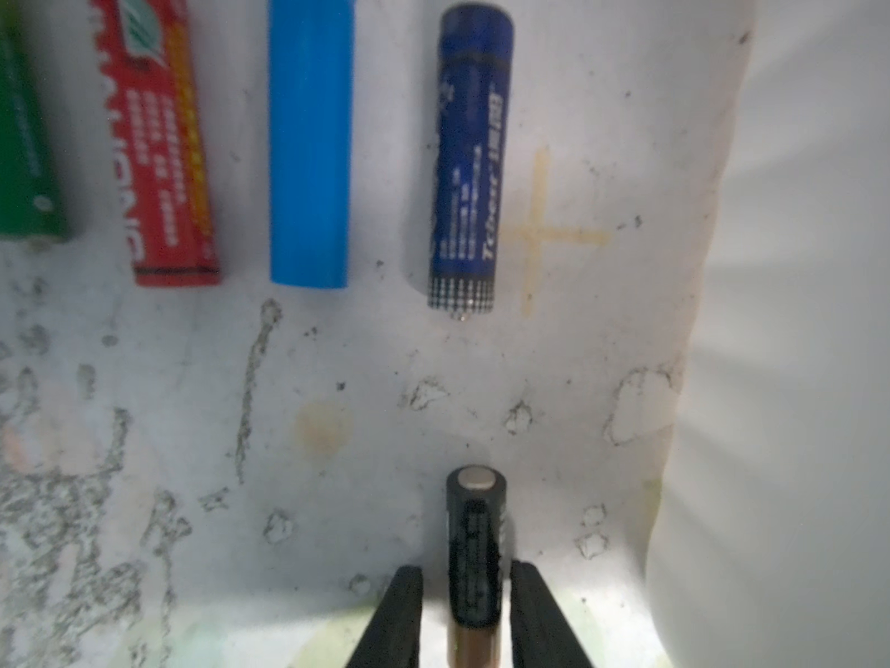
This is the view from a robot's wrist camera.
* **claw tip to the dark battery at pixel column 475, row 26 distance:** 10.6 cm
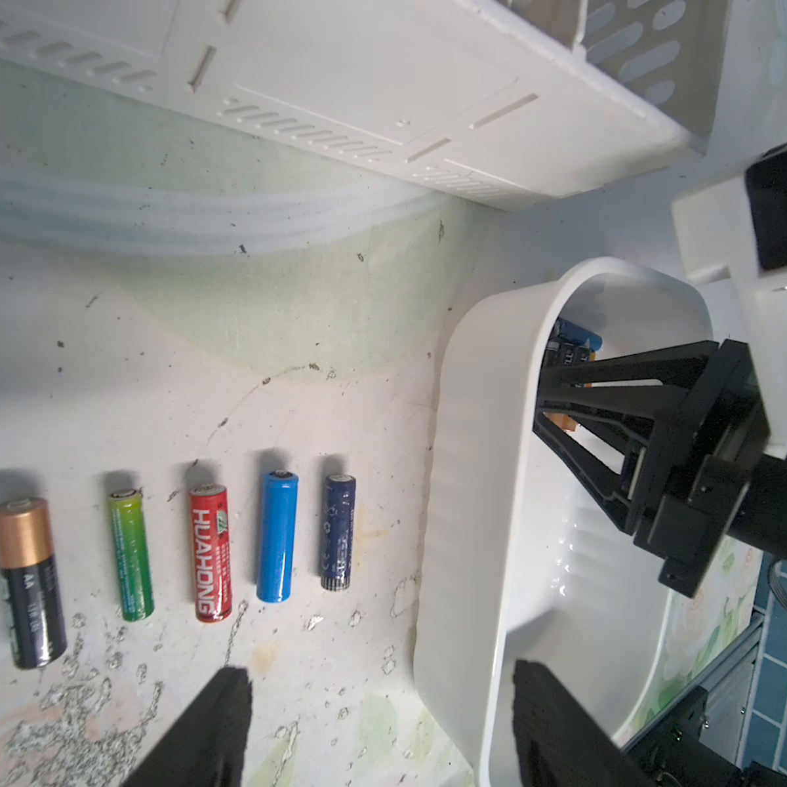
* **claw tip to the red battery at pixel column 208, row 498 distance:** 9.1 cm
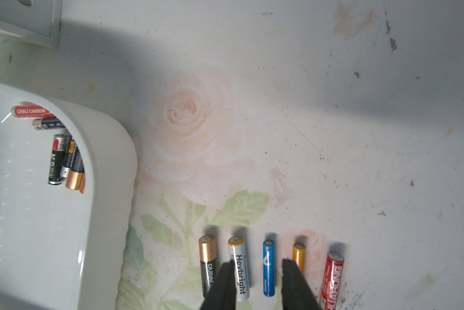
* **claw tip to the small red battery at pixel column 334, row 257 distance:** 11.9 cm
